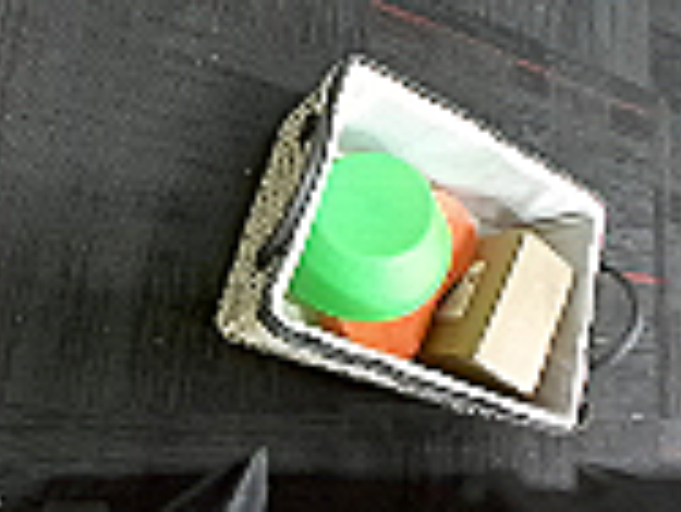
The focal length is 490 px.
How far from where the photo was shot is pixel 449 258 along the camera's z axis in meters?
0.57

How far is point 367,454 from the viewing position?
615 mm

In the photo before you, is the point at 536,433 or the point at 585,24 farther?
the point at 585,24

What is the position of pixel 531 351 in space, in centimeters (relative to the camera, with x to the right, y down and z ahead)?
(21.2, 10.6, 54.6)

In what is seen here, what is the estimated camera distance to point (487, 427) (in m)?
0.70

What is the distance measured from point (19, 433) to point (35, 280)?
0.15 m

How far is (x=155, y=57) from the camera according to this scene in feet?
1.83

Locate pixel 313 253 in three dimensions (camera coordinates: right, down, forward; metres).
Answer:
(-0.028, -0.002, 0.502)

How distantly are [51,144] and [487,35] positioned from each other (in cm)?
65.9

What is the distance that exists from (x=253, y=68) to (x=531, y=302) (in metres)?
0.44

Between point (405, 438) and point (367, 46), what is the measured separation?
21.27 inches

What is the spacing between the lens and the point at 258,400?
1.838 ft

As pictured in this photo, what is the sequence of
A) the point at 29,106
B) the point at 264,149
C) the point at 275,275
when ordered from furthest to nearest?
the point at 264,149, the point at 29,106, the point at 275,275

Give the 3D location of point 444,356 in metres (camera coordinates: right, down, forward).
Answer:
(0.119, 0.117, 0.564)

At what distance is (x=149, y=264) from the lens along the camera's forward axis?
0.52 m

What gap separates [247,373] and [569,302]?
389 mm

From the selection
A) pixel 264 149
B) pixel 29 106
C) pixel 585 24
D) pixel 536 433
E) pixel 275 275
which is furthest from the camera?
pixel 585 24

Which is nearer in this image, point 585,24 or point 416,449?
point 416,449

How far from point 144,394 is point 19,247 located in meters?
0.19

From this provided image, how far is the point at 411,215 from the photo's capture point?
1.673 feet

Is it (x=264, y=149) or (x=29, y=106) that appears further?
(x=264, y=149)

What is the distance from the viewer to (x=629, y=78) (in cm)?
95.5

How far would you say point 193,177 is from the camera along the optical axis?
22.00 inches
